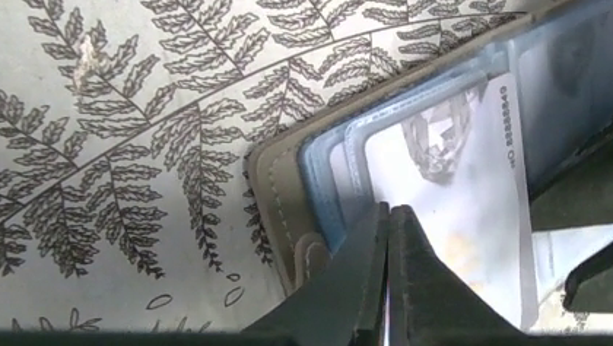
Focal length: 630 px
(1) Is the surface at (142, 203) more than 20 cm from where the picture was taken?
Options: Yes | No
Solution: No
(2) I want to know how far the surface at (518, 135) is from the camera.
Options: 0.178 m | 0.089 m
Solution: 0.178 m
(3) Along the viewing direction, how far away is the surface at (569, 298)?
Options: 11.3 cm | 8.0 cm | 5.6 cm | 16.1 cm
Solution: 16.1 cm
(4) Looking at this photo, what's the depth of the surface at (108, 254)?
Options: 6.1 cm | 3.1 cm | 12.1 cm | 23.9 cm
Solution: 12.1 cm
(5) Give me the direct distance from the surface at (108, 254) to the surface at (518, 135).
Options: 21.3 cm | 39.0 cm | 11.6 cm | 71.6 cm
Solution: 11.6 cm
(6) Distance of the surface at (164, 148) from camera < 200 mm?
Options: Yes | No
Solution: Yes
